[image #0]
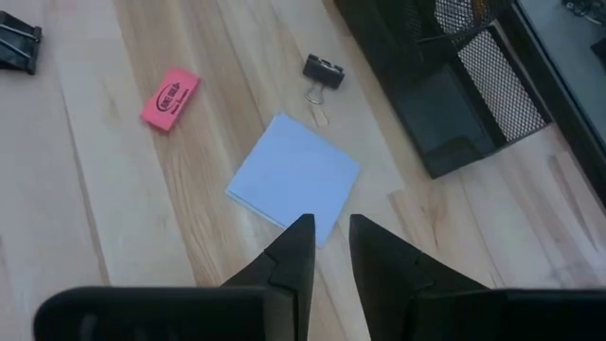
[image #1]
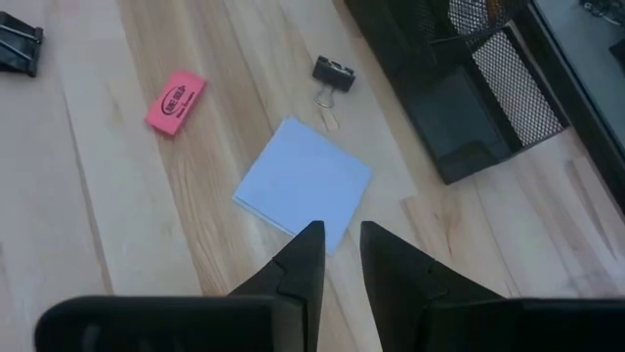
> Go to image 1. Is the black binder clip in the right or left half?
left
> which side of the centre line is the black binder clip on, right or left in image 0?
left
